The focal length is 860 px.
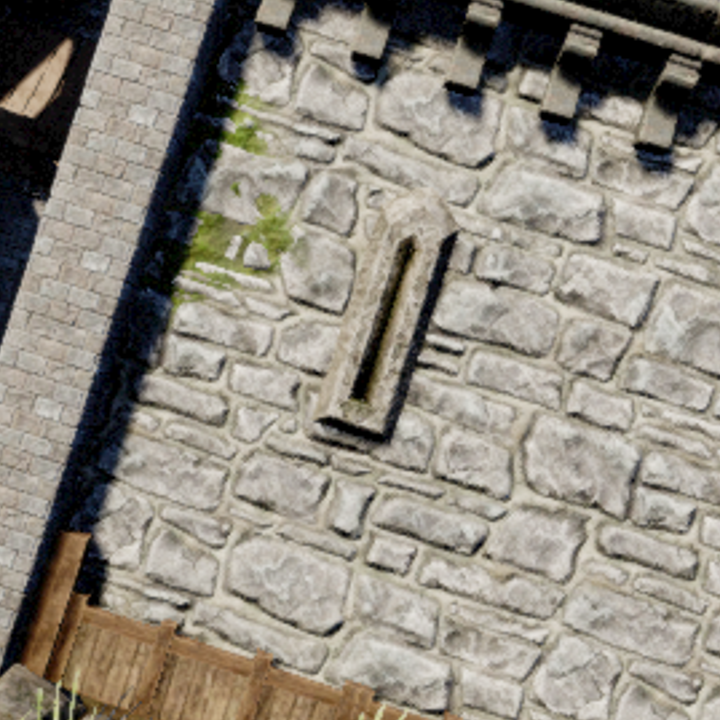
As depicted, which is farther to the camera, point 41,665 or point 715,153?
point 715,153

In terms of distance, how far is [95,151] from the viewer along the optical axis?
8.22m

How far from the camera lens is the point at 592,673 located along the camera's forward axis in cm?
879

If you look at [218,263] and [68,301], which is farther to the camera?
[218,263]

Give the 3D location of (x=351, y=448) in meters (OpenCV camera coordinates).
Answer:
(-0.11, 0.91, 8.75)

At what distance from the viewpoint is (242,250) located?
875 cm

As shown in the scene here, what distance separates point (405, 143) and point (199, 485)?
4093 mm

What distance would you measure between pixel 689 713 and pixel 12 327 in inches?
306

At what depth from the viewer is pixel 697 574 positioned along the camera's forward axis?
8.85 meters

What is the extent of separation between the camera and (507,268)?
885 cm

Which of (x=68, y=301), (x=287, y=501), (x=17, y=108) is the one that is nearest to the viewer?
(x=68, y=301)

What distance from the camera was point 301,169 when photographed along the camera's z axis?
8794 mm

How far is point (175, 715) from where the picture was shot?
8440mm

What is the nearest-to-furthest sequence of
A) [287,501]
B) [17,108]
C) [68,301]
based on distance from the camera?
1. [68,301]
2. [287,501]
3. [17,108]

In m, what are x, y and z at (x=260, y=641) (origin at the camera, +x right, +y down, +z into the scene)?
(-1.04, 2.88, 8.67)

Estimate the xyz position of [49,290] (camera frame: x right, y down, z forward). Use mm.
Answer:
(-3051, -677, 8177)

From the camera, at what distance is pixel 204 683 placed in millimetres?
8458

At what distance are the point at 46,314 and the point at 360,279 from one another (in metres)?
3.12

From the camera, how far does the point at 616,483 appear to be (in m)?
8.84

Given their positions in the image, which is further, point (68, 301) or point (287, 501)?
point (287, 501)

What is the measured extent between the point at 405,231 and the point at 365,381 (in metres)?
1.56

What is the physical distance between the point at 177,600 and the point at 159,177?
427 centimetres

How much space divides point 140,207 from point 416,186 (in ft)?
9.13
